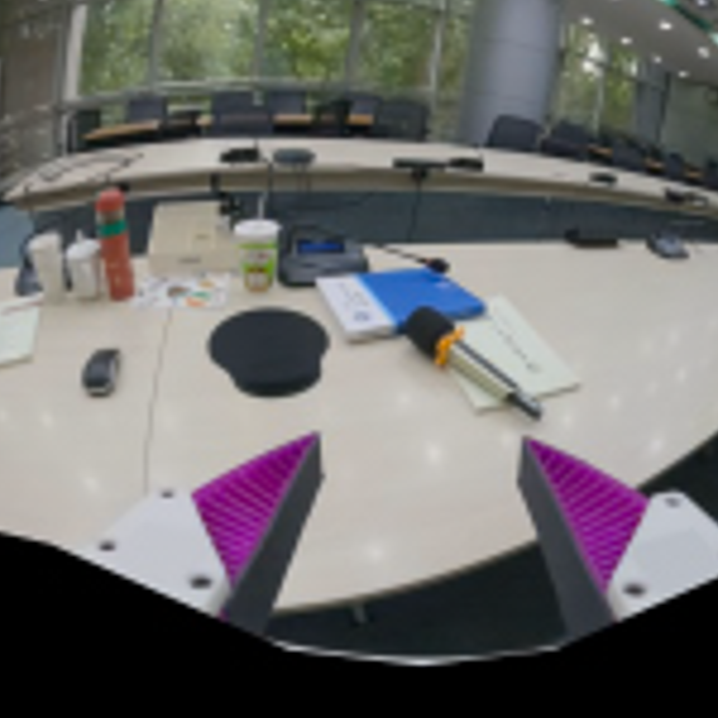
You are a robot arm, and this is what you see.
Checking: how far is the blue book located at <390, 299> from the surface at <236, 169> in cm? If it isn't there, say "None".
Answer: 132.0 cm
Looking at this photo, what's the depth of the cup located at <256, 246> in cm? If it isn't there, say "None".
Answer: 76.8 cm
Estimate the distance that separates the surface at <701, 380> and the pale table located at <653, 351>. Answer in cm. If it isn't there, say "None".
Answer: 13.4 cm
Estimate the camera's range to the surface at <370, 404>. Answer in cm.
Answer: 61.5 cm
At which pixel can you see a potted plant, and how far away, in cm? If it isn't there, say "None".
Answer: None
